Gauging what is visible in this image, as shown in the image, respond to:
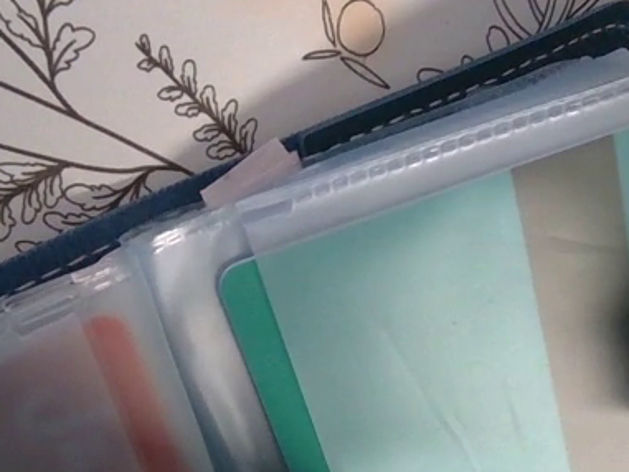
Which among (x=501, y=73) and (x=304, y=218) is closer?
(x=304, y=218)

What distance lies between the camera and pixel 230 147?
8.5 cm

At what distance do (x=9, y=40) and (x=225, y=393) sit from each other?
45mm

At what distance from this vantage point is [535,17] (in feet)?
0.33

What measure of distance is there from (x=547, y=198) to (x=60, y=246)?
5.5 centimetres

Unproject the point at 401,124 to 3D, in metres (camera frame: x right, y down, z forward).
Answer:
(0.011, -0.014, 0.092)

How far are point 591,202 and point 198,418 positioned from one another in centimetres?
5.3

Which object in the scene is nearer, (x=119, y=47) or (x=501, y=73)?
(x=119, y=47)

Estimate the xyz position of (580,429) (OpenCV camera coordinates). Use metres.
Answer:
(0.035, 0.026, 0.093)

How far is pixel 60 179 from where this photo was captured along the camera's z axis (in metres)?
0.08

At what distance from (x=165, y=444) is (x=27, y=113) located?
0.127ft

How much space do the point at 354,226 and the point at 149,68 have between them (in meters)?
0.03

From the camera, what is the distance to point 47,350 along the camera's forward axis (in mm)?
69

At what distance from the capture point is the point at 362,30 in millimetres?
91

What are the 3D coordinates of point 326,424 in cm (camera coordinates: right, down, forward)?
(0.1, 2.3, 8.7)

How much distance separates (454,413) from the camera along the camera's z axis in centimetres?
8.9

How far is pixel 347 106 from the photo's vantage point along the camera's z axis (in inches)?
3.60

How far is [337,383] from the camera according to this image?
86mm

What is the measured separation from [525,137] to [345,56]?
24 millimetres

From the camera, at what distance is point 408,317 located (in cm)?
8.5
